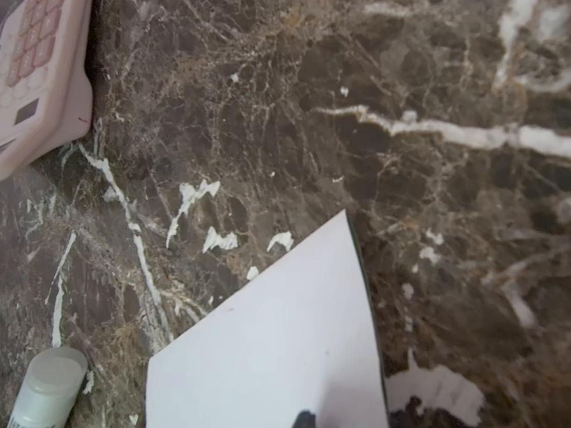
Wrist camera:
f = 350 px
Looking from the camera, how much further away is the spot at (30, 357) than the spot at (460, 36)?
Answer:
181 mm farther.
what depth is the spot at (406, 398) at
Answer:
The spot at (406, 398) sits about 99 mm away.
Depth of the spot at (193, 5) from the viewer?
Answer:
The spot at (193, 5) sits about 178 mm away.
